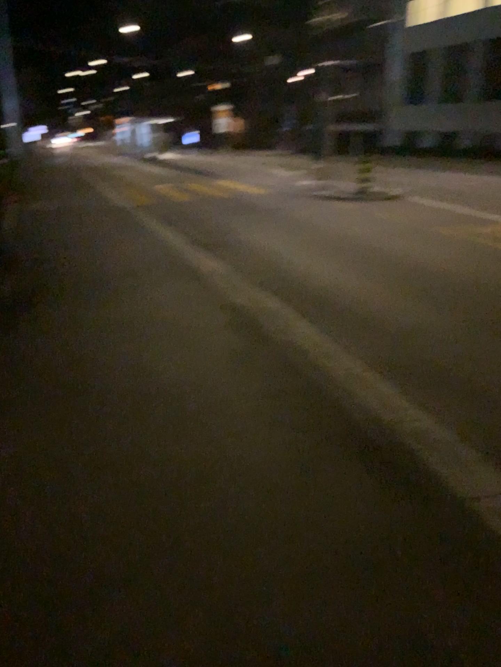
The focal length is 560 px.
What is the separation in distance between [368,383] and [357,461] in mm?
1128

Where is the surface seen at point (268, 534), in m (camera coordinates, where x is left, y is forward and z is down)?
(-0.08, 2.24, 0.83)

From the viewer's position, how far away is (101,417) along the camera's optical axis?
3.13m

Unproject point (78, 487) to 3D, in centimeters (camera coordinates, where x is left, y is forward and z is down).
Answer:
(76, 249, 72)

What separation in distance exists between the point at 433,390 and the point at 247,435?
1512mm

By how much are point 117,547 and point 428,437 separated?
70.7 inches

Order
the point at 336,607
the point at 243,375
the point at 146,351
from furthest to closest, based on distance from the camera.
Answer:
the point at 146,351 > the point at 243,375 > the point at 336,607

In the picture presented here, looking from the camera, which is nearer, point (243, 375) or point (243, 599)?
point (243, 599)

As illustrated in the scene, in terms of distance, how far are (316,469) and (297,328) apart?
2.25 metres

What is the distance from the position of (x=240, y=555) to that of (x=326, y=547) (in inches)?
13.3

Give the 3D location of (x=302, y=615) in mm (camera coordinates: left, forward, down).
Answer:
(-176, 1857, 958)

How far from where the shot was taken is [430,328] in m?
4.96

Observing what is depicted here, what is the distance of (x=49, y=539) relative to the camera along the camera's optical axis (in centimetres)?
216

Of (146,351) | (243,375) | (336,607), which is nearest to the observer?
(336,607)

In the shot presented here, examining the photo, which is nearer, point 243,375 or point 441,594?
point 441,594

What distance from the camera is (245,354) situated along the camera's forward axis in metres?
4.19

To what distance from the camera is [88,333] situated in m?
4.43

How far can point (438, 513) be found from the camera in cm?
242

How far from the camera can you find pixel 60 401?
330 centimetres

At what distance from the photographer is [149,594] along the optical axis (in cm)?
192

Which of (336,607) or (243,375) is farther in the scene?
(243,375)

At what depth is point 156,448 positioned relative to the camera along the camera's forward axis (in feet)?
9.30

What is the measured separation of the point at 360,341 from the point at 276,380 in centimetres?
116
